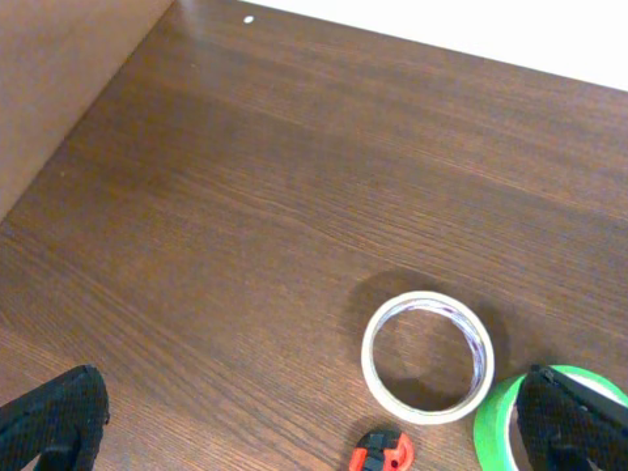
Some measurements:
- the spot at pixel (474, 173) range from camera: 38.8 centimeters
- range to the spot at pixel (51, 336): 35.0 centimeters
- distance camera to the spot at pixel (448, 126): 41.3 centimeters
